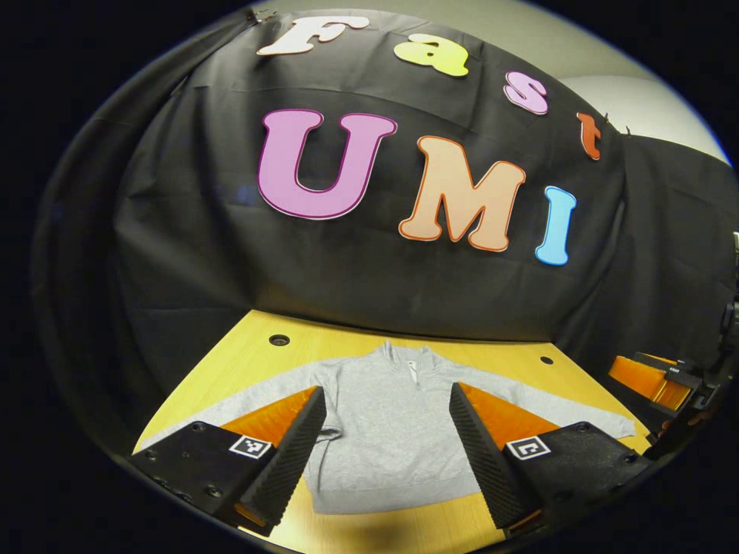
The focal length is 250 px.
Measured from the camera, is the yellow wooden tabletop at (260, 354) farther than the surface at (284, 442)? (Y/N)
Y

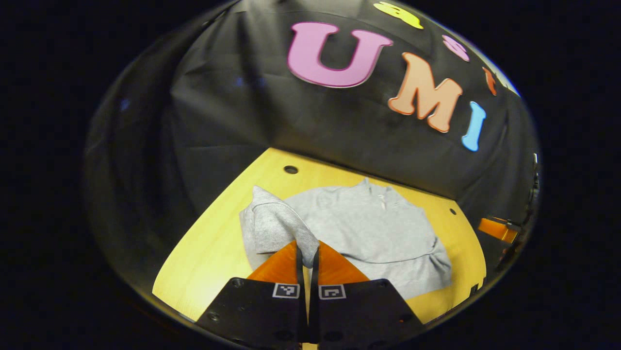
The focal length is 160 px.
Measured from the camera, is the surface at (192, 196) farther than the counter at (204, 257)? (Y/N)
Y

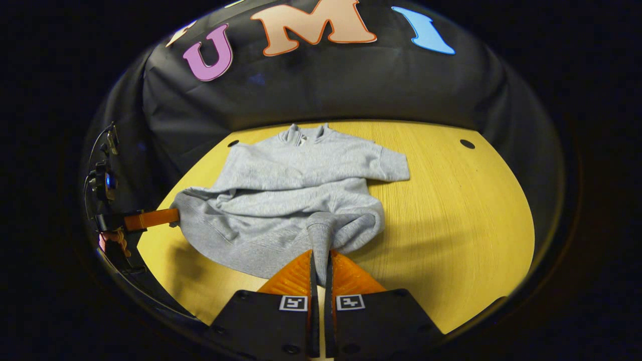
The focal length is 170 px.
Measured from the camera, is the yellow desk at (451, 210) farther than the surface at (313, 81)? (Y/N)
N

